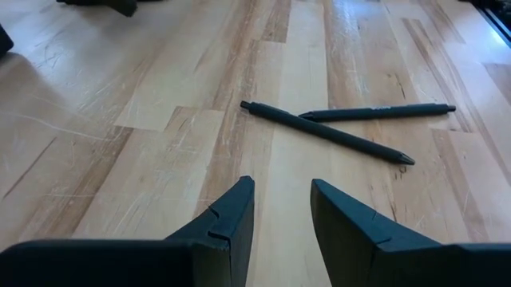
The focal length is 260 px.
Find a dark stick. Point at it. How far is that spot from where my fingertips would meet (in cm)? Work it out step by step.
Where the fingertips would meet: at (282, 191), depth ≈ 11.0 cm
Dark stick: at (259, 110), depth ≈ 22.6 cm
Forward = object depth - fingertip depth = 22.6 - 11.0 = 11.6 cm
Right of the fingertips ≈ -0.9 cm
Down from the fingertips ≈ -5.0 cm
Total distance = √(forward² + right² + down²) = √(11.6² + (-0.9)² + (-5.0)²) = 12.7 cm
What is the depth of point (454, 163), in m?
0.203
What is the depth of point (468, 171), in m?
0.199
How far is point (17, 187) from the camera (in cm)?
17.5
